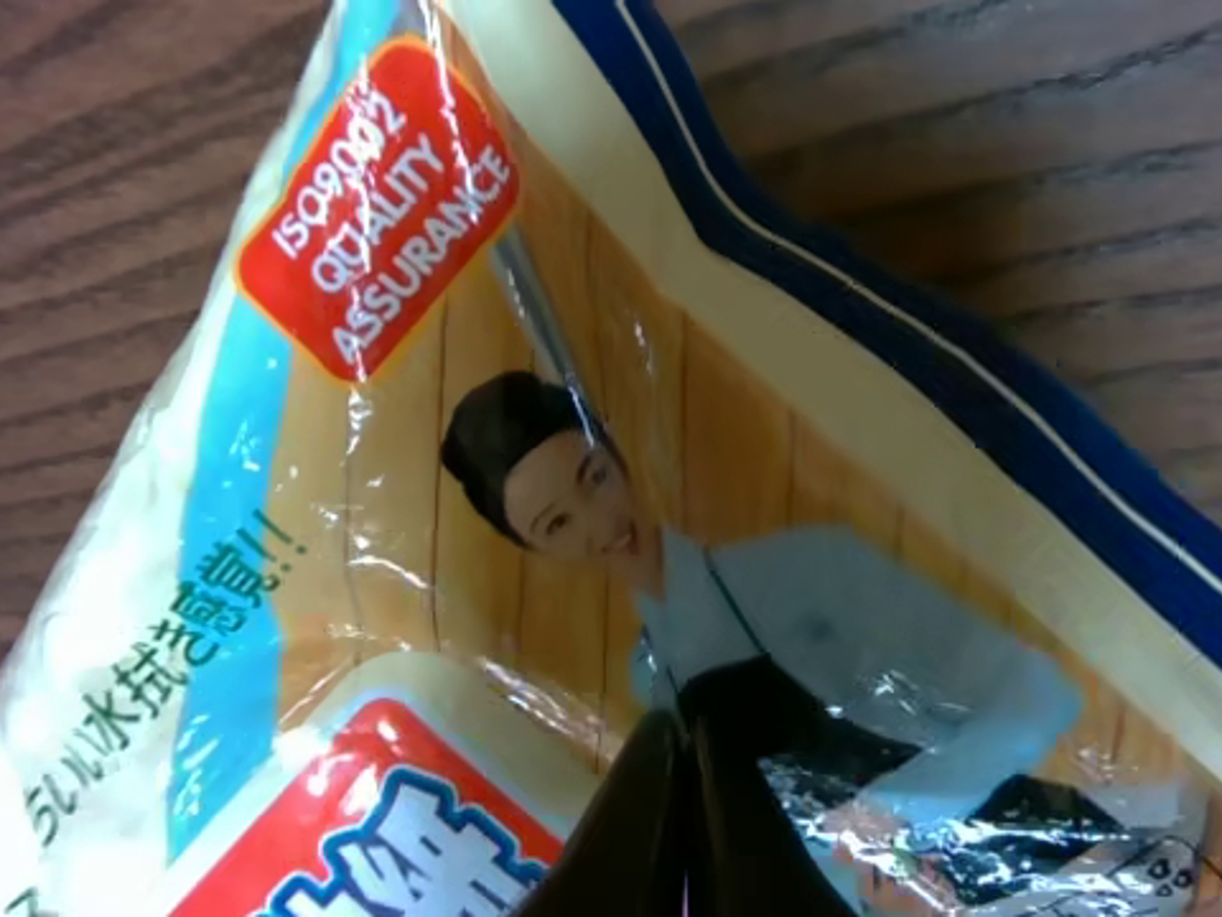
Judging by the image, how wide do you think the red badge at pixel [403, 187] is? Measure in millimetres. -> 22 millimetres
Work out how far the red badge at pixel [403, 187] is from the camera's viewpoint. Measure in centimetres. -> 9.3 centimetres
